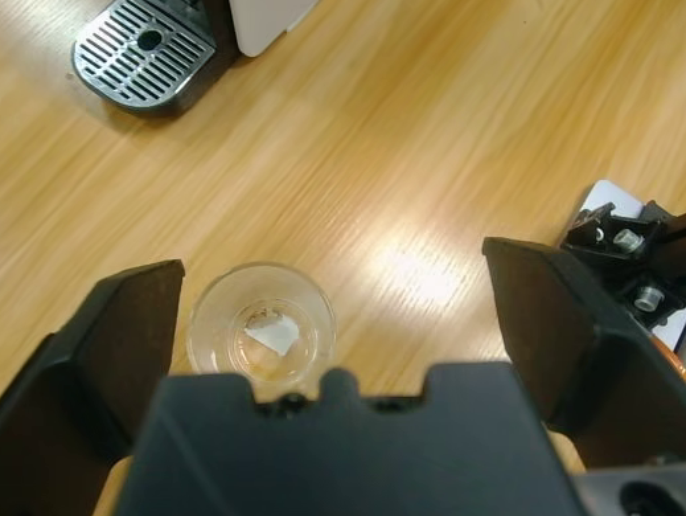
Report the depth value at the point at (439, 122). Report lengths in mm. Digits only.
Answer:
327
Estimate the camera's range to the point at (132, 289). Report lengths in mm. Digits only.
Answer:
93
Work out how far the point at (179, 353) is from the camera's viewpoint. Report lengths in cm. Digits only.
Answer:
25.6
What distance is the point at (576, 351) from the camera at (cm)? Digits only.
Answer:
7.8
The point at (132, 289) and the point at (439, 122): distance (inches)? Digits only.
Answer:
11.4
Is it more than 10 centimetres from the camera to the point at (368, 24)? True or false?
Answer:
true
